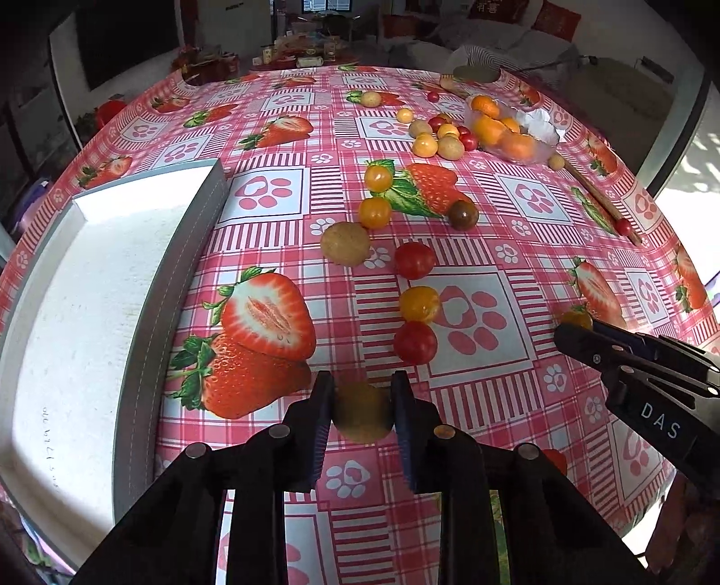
Input: Please report the distance between the lens and the spot at pixel (419, 340).
1) 12.5 centimeters
2) 33.3 centimeters
3) 20.4 centimeters
4) 54.3 centimeters
Output: 1
Input: Is the distance from the camera to the spot at pixel (197, 200) smaller than the distance from the camera to the spot at pixel (135, 357)?
1) No
2) Yes
Output: 1
Input: Give me the depth of the spot at pixel (199, 169).
1) 16.9 centimeters
2) 11.3 centimeters
Output: 1
